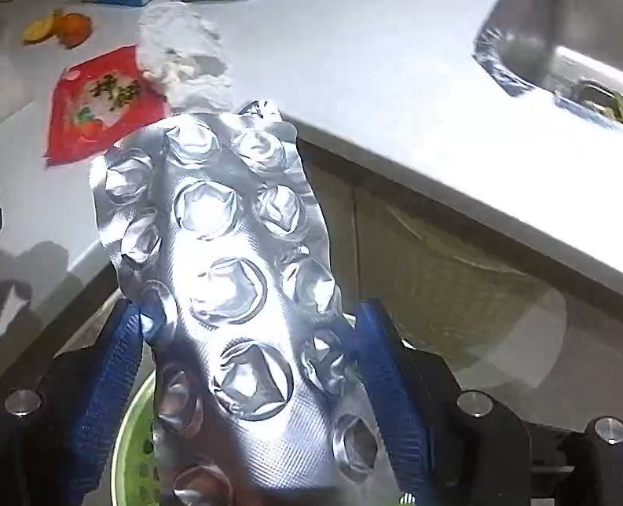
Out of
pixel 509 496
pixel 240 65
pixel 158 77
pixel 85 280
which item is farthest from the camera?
pixel 240 65

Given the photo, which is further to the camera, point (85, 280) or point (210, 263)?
point (85, 280)

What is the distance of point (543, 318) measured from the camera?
0.983 ft

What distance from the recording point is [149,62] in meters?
0.282

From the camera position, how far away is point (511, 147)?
256 mm

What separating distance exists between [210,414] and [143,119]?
0.250 m

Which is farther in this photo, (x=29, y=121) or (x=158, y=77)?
(x=29, y=121)

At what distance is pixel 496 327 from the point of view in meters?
0.347

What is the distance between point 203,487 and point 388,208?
0.808 feet

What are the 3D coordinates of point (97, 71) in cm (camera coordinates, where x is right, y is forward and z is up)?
(-16.8, 33.5, 14.2)

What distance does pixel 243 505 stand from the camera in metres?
0.095

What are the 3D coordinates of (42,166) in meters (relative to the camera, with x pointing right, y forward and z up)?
(-0.187, 0.296, 0.057)

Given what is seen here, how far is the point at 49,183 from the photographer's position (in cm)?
28.5

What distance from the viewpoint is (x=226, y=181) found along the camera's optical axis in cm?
12.9

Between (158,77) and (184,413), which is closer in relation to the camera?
(184,413)

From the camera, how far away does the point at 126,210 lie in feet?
0.397

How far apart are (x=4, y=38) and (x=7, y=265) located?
1.129 ft

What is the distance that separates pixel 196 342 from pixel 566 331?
0.900ft

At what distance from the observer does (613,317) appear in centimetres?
25.0

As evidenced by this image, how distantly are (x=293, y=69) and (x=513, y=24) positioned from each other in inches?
7.10

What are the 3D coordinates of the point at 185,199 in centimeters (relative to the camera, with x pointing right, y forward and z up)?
(-3.3, 12.2, 1.4)

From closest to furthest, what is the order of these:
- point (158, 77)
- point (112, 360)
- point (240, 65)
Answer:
1. point (112, 360)
2. point (158, 77)
3. point (240, 65)

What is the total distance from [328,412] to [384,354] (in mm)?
20
